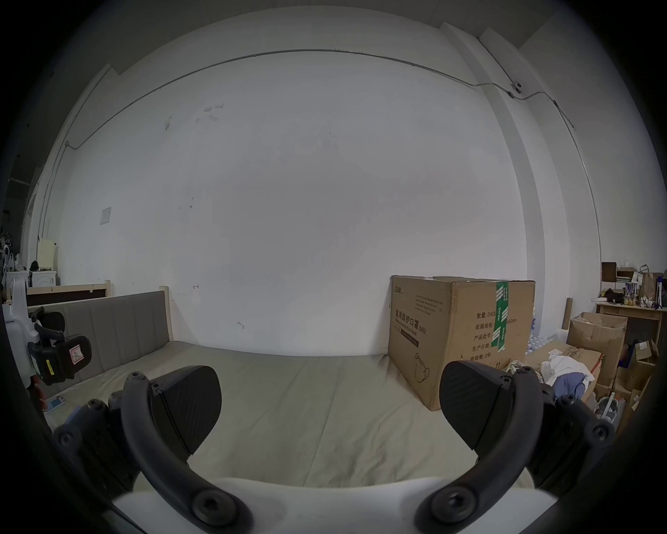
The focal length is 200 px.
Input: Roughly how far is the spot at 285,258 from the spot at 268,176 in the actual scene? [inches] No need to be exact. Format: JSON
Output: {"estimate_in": 21}
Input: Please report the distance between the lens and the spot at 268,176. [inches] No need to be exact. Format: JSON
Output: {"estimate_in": 44}
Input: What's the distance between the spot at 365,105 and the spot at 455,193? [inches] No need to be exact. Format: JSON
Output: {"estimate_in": 37}
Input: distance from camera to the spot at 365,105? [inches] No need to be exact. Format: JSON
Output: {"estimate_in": 45}
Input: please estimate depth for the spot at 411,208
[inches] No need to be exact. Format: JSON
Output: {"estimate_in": 46}
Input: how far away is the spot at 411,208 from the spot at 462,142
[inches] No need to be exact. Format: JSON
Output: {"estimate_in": 34}
